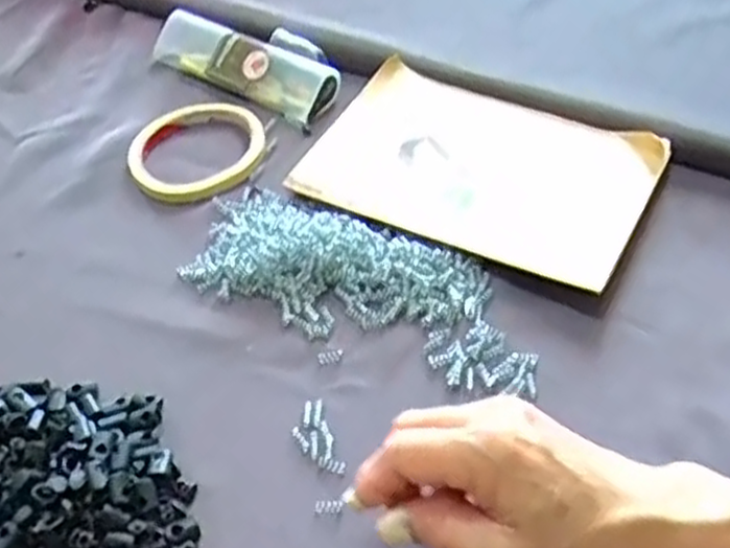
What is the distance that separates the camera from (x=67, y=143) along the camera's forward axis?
22.66 inches

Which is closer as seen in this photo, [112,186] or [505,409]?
[505,409]

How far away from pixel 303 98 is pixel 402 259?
0.184 meters

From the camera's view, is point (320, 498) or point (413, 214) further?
point (413, 214)

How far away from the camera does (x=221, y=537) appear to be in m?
0.362

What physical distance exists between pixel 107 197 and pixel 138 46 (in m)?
0.179

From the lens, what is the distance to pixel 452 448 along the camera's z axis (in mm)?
301

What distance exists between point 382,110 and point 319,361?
20.4cm

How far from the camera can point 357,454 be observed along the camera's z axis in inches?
15.27

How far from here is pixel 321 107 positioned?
58.7cm

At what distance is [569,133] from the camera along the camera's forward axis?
538 mm

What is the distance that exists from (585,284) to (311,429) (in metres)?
0.169

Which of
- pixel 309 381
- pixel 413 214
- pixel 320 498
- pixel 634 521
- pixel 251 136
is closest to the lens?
pixel 634 521

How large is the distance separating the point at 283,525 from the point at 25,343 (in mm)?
186

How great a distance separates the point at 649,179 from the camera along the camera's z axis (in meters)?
0.502

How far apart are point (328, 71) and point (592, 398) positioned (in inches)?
12.00

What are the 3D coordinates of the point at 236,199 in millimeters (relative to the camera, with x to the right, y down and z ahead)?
(-83, -48, 518)

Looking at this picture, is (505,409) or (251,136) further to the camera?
(251,136)

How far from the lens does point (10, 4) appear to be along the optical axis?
0.699 metres

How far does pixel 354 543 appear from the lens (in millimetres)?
358

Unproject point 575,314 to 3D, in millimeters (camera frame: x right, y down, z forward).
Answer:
(118, 22, 446)

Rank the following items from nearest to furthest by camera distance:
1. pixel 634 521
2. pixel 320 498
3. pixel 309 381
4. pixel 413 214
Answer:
1. pixel 634 521
2. pixel 320 498
3. pixel 309 381
4. pixel 413 214

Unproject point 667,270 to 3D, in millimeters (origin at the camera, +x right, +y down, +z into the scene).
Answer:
(175, -2, 464)
